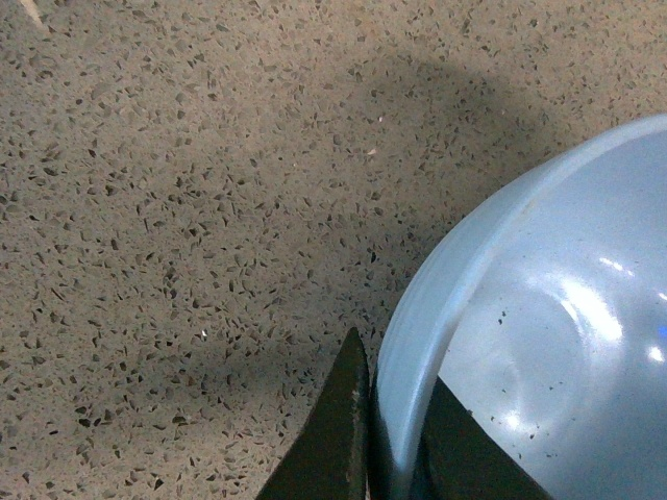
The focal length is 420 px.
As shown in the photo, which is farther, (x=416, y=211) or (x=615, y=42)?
(x=615, y=42)

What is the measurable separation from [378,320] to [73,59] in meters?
0.115

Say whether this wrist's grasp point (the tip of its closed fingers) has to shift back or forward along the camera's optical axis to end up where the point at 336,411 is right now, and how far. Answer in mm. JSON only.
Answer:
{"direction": "back", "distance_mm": 32}

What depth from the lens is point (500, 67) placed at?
155mm

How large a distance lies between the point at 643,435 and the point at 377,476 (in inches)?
4.54

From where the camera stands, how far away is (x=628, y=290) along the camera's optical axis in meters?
0.135

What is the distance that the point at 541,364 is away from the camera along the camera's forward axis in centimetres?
13.8

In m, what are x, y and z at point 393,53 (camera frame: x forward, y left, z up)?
(0.142, -0.021, 0.069)

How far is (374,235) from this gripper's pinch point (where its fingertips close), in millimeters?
43

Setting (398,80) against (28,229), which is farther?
(398,80)

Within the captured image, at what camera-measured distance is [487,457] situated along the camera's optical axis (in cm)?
6.1

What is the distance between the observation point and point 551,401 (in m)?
0.139

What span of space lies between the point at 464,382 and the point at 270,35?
0.124 metres

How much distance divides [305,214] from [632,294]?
0.360 ft

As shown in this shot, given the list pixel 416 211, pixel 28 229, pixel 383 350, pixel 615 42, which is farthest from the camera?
pixel 615 42

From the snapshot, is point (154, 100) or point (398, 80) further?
point (398, 80)

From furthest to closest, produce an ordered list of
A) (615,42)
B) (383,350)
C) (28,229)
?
(615,42), (28,229), (383,350)

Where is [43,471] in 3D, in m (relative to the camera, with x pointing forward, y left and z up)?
(0.105, 0.074, -0.055)

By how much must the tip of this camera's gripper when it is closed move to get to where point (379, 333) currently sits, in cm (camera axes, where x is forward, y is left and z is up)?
(3.0, -0.6, -0.3)

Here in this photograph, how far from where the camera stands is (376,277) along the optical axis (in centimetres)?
13.3

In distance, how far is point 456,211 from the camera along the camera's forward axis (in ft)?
0.469

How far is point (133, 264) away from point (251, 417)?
5.5cm

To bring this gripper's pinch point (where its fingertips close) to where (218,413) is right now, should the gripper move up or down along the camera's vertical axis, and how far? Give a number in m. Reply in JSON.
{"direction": "down", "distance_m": 0.023}

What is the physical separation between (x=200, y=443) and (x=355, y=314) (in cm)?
5.8

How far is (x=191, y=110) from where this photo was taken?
0.121 meters

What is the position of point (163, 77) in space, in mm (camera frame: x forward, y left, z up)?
(119, 49, 52)

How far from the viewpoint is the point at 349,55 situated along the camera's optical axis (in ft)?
0.449
